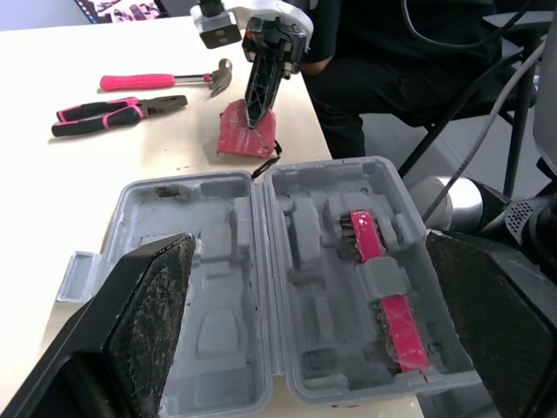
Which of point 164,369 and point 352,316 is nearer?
point 164,369

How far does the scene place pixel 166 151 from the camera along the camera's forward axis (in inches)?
14.03

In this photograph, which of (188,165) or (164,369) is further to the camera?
(188,165)

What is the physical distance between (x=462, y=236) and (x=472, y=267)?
0.012m

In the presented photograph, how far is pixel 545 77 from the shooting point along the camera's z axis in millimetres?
238

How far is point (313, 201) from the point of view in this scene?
0.292m

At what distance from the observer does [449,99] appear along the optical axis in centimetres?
88.5

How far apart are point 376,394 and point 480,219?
0.250m

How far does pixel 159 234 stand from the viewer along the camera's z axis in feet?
0.882

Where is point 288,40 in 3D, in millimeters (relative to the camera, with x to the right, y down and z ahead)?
(7, -153, 307)

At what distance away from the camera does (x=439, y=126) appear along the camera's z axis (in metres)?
0.971

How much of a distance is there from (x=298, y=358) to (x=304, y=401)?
2.5cm

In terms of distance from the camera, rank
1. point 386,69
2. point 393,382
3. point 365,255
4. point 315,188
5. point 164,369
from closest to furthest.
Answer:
point 164,369 → point 393,382 → point 365,255 → point 315,188 → point 386,69

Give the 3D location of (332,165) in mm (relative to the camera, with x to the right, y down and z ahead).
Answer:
(46, -40, 307)

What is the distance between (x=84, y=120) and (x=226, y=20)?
203mm

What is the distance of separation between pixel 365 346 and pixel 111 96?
1.381 ft

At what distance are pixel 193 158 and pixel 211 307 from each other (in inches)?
6.82

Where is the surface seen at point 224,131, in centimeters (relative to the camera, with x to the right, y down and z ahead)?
(-5.6, -7.9, 34.6)

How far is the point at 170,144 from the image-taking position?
363 mm

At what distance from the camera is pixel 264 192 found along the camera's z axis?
0.289m

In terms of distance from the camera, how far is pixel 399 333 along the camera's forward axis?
0.209 metres

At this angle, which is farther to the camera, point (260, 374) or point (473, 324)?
point (260, 374)

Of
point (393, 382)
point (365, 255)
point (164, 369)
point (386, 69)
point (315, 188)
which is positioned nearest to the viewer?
point (164, 369)
